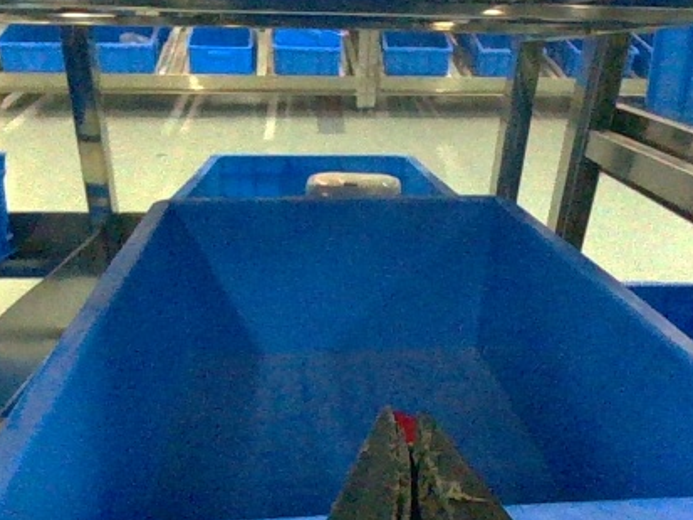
The actual distance between pixel (437,190) and pixel (224,467) is close to 45.9 cm.
The real-world distance between pixel (395,468) and pixel (153,210) is approximately 59.3 cm.
Judging by eye, pixel (599,94) is 101.0 cm from the camera.
Taking pixel (153,210) as the reference, pixel (423,190) is farther away by 28.7 cm.
Out of pixel (395,468) and pixel (437,190), the one further from the camera is pixel (437,190).
Judging by eye, pixel (653,51) is 107.8 cm from the camera.
The segment joining pixel (423,190) and pixel (599,94) has a length of 32.2 cm.
Pixel (224,467) has a depth from the camera of 54.0 cm.
